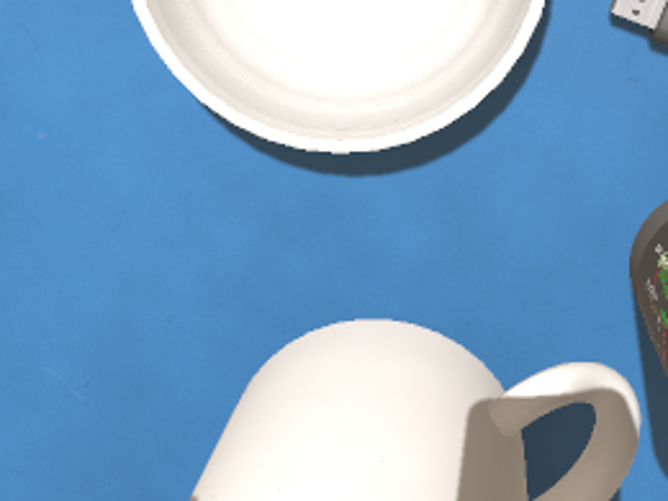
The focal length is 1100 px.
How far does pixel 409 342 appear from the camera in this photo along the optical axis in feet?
0.964

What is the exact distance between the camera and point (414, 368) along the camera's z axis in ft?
0.918

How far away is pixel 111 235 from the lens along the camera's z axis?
311 millimetres

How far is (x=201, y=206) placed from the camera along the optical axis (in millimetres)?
305

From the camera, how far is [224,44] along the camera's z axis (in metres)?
0.278

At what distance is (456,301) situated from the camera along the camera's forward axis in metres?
0.303
